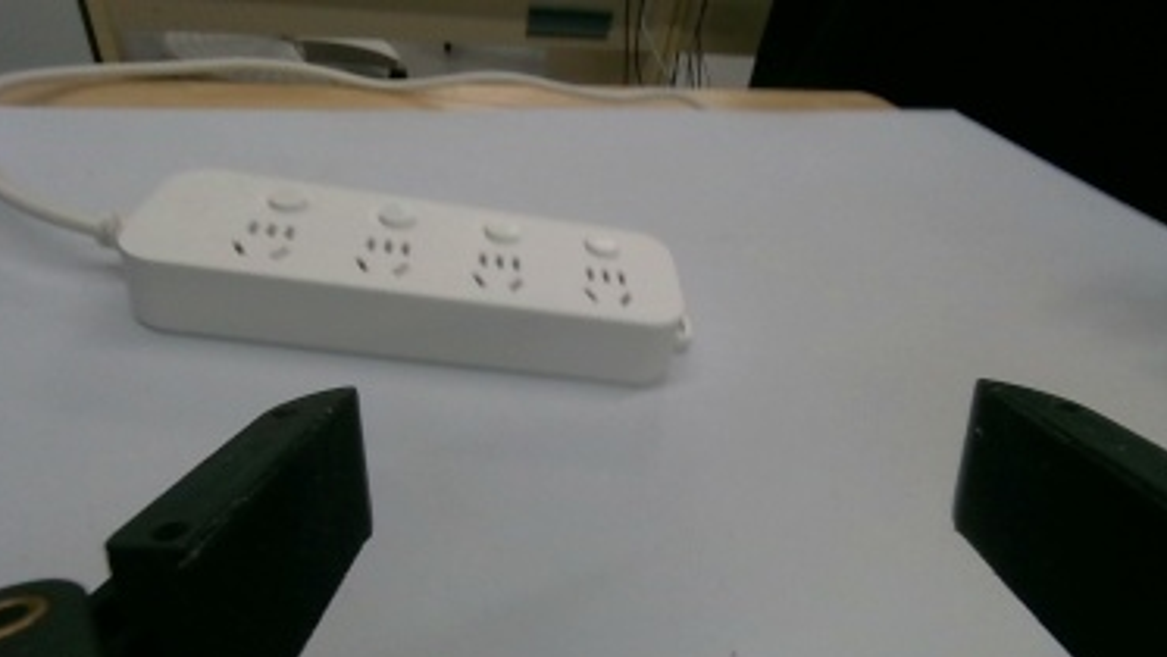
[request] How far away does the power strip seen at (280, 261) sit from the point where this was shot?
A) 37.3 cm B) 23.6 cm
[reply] B
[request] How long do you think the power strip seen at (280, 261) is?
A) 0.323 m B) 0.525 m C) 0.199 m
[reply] C
